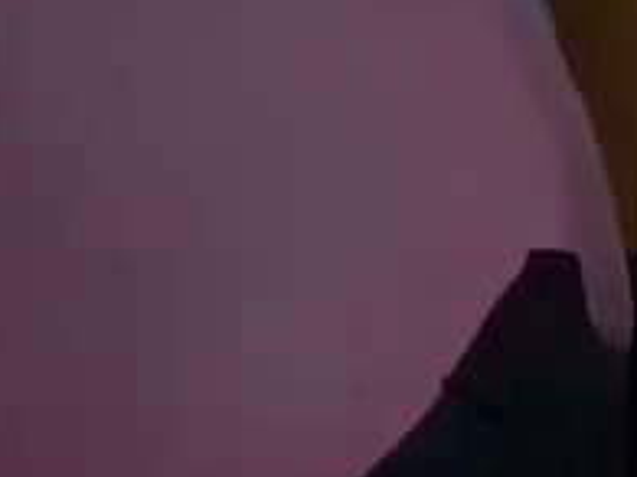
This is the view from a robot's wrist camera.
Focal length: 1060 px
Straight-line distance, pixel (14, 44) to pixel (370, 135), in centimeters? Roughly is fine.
Pixel (14, 44) and pixel (370, 135) are 4 centimeters apart.
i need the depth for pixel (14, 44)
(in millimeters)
Measured from the camera, pixel (14, 44) is 122 millimeters away.
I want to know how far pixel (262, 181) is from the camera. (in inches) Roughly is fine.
The range from the camera to pixel (262, 181) is 5 inches.
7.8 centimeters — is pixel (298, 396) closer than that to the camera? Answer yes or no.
No.
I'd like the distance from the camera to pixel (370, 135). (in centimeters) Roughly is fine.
In this image, the depth of pixel (370, 135) is roughly 11 centimeters.
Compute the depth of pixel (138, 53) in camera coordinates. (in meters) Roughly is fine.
Looking through the camera, pixel (138, 53) is about 0.12 meters away.
